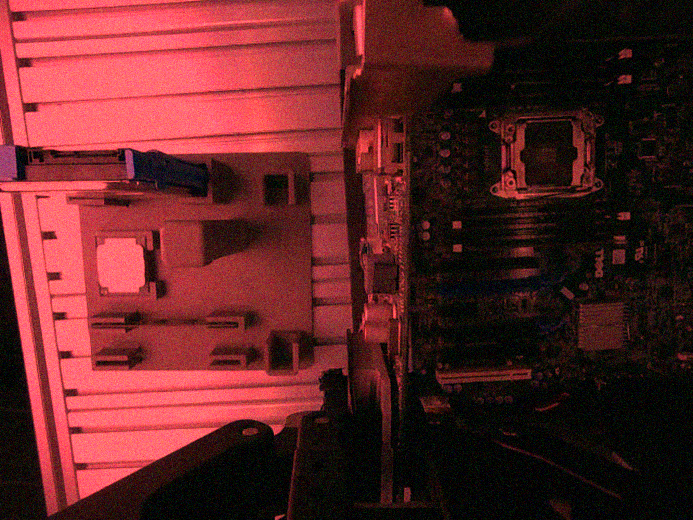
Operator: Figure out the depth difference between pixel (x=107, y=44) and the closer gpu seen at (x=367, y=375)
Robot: 25.3 cm
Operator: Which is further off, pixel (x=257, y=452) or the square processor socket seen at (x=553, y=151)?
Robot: the square processor socket seen at (x=553, y=151)
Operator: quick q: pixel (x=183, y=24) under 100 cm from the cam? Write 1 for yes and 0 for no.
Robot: 1
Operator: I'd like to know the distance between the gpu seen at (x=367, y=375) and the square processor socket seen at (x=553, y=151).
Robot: 32.9 cm
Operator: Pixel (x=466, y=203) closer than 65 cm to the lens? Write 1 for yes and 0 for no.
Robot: 1
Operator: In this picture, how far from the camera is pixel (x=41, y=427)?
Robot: 43.5 cm
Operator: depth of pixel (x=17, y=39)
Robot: 39.2 cm
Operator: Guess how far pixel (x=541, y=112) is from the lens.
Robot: 37.4 cm
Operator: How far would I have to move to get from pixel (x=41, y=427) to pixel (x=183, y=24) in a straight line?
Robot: 42.4 cm
